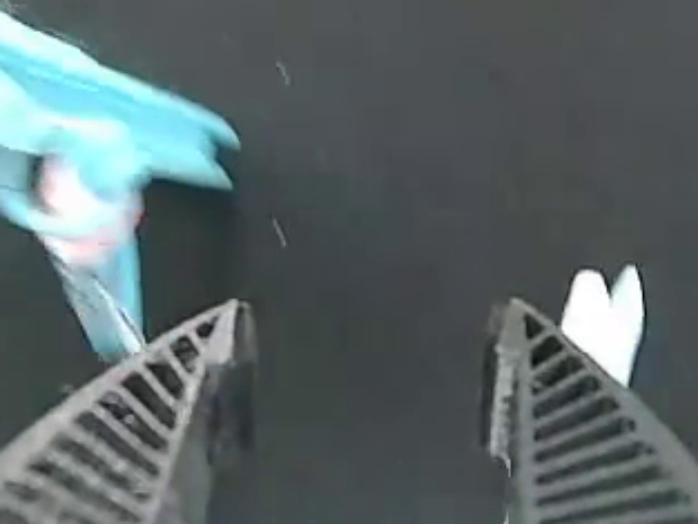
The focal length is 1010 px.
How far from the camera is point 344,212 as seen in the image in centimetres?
36.4

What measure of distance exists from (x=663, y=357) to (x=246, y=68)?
0.18 m

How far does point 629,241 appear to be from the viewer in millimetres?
373

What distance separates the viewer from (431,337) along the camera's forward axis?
1.160ft

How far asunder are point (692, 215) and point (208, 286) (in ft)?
0.59

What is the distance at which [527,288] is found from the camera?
1.189ft

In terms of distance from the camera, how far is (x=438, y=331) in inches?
13.96

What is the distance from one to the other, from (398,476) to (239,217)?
4.09 inches

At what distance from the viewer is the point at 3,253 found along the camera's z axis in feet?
1.14

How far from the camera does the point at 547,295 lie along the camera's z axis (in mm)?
363

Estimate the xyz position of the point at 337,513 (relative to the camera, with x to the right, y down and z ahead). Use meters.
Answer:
(-0.004, 0.079, 0.331)

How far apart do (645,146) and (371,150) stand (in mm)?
106

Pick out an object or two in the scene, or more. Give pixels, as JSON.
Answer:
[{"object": "charm", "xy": [81, 201]}]

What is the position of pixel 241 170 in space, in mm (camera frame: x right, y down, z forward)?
(-39, -33, 367)

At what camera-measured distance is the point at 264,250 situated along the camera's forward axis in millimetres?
357
